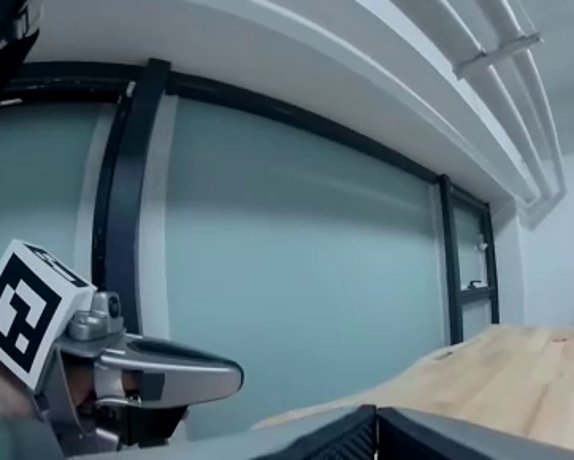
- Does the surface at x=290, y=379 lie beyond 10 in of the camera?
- Yes
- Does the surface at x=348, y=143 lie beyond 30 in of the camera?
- Yes
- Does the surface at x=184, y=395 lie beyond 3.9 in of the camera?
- Yes
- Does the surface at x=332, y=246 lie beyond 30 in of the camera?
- Yes
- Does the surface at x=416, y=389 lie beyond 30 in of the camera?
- No
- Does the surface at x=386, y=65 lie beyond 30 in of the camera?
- Yes
